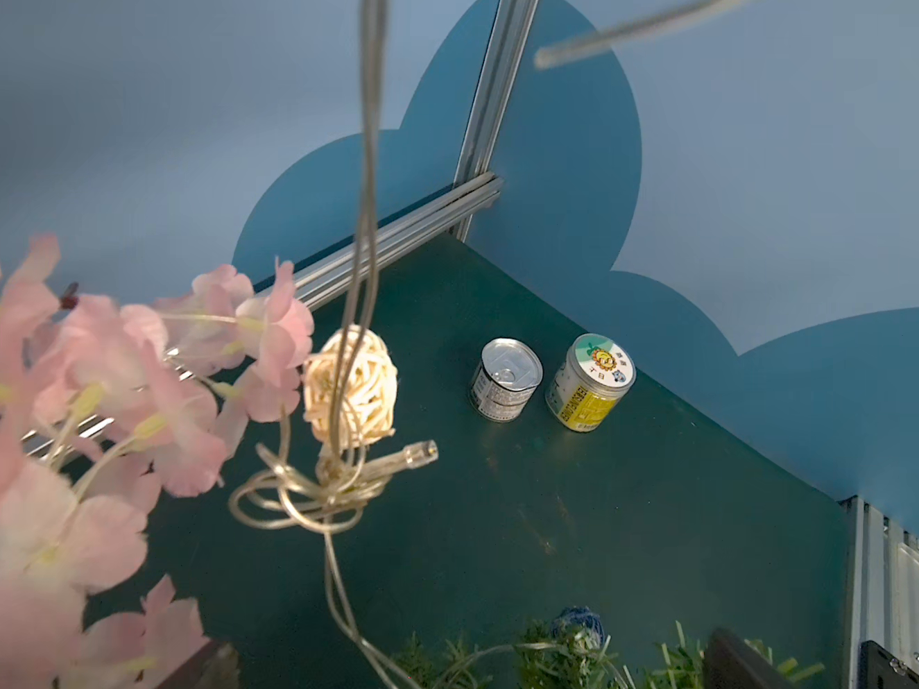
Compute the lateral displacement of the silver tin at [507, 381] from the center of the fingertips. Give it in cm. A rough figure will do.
right 4 cm
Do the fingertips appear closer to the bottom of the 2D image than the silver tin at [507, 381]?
yes
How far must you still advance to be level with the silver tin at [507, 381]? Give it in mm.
411 mm
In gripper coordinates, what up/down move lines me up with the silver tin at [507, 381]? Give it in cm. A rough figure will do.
down 17 cm
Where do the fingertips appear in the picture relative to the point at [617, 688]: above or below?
above
